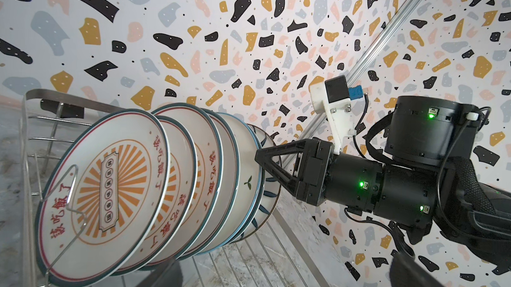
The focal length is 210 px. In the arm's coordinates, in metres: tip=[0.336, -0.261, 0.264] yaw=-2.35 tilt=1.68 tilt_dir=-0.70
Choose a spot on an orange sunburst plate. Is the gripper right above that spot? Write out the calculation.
Orange sunburst plate: pixel (106, 191)
Spot straight below the gripper: below the picture
Offset right in the picture ≈ -0.137 m
Offset up in the picture ≈ 0.147 m
Picture right, in the arm's axes = (cos(yaw), sin(yaw)) = (cos(-2.35), sin(-2.35)) = (-0.703, -0.711)
Picture up, in the arm's axes = (-sin(yaw), cos(yaw)) = (0.711, -0.703)
Move = offset right × picture right + offset up × picture up = -0.137 × (-0.703, -0.711) + 0.147 × (0.711, -0.703) = (0.201, -0.006) m
Goal = tip + move = (0.336, -0.261) + (0.201, -0.006) = (0.537, -0.267) m
Distance to move = √(0.201² + (-0.006)²) = 0.201 m
Lined up (within 0.02 m)? 0.201 ≥ 0.02, so no
